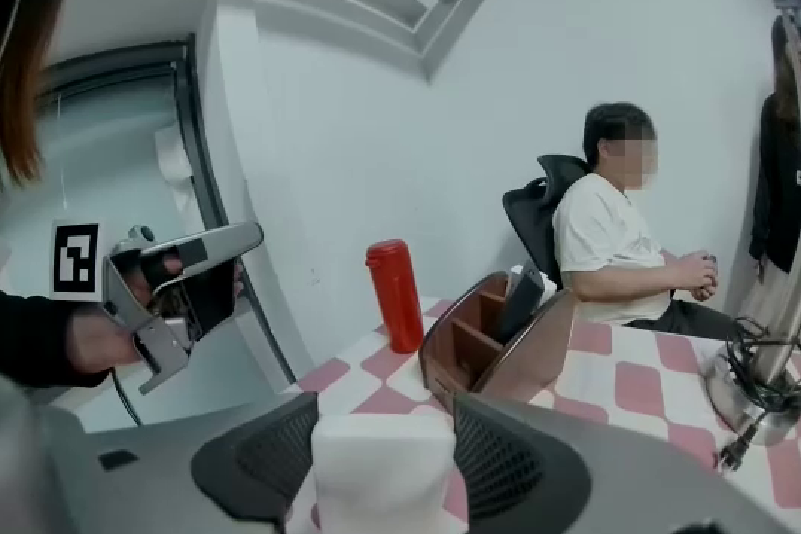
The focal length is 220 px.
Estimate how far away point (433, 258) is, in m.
1.038
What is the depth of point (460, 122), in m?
0.945
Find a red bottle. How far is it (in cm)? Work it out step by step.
Location: (392, 296)
Opposite edges: (379, 301), (417, 292)
Span in the image = √((417 − 379)² + (301 − 292)²) = 39 px
Real span ≈ 5.8 cm
Depth = focal length × real span ÷ span in the image = 220 × 5.8 ÷ 39 = 32.7 cm
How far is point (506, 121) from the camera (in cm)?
80.9
